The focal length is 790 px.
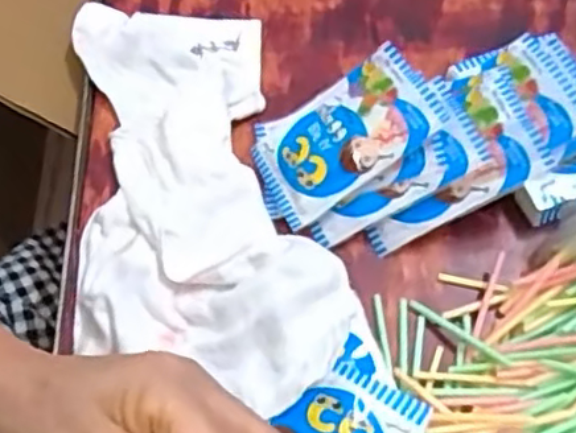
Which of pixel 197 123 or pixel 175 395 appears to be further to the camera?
pixel 197 123

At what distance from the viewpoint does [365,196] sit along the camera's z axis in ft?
1.47

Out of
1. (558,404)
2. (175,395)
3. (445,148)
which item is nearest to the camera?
(175,395)

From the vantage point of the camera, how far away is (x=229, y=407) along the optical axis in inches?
12.53

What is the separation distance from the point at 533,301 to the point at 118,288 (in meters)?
0.22

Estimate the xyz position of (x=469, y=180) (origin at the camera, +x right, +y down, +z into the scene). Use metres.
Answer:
(0.096, -0.020, 0.436)

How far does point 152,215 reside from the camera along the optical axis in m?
0.45

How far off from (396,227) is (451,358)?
75mm

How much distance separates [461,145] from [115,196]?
0.640 feet

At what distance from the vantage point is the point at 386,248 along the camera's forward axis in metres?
0.45

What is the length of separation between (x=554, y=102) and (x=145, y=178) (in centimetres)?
22.9

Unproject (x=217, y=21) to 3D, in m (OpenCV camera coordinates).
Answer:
(-0.047, -0.127, 0.511)

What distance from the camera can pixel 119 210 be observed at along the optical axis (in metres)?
0.45

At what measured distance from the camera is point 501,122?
44.3 centimetres

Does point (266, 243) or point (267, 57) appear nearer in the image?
point (266, 243)

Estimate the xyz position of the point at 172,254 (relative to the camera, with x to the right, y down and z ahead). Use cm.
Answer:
(-6.5, 2.1, 43.5)

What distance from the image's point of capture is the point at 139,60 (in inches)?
19.50

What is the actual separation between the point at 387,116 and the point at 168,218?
0.441ft

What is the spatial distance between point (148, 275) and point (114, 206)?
50mm

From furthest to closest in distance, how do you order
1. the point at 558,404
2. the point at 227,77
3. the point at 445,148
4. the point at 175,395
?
the point at 227,77 → the point at 445,148 → the point at 558,404 → the point at 175,395

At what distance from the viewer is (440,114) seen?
43.8 centimetres

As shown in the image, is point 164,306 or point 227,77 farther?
point 227,77

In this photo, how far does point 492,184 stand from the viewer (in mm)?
433
